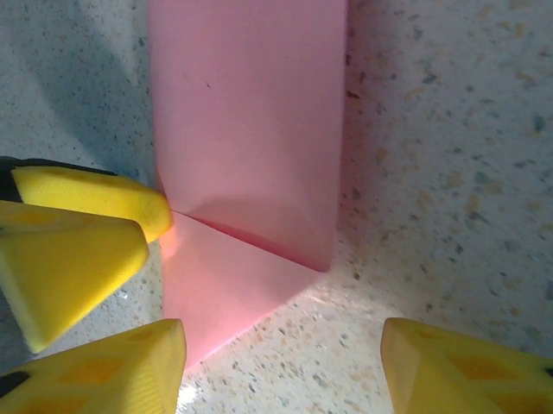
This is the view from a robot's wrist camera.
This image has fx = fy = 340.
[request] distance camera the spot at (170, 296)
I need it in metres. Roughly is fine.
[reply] 0.16 metres.
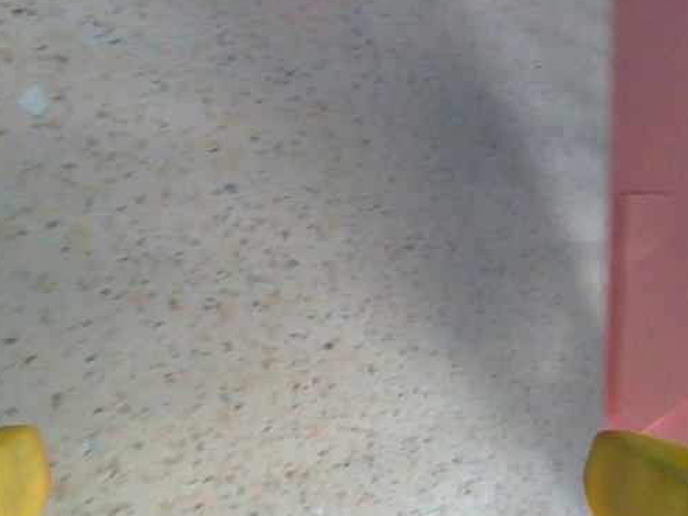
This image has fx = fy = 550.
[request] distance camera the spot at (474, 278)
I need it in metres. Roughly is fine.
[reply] 0.29 metres.
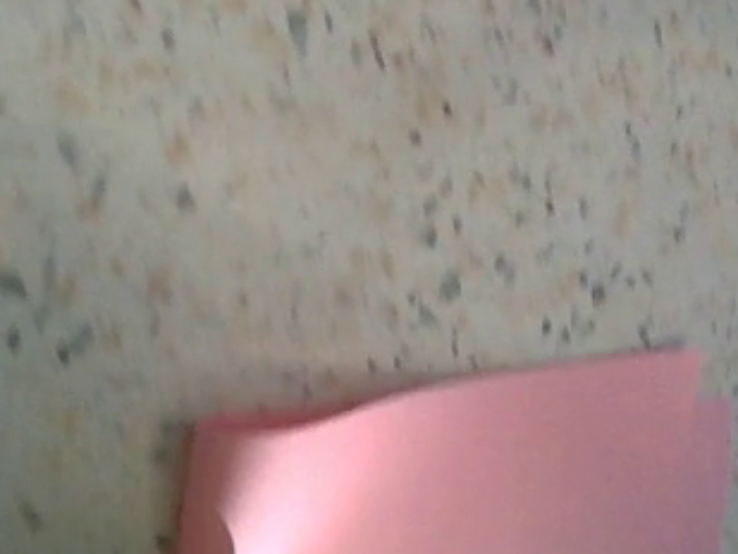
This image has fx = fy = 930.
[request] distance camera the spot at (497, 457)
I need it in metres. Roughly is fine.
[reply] 0.12 metres.
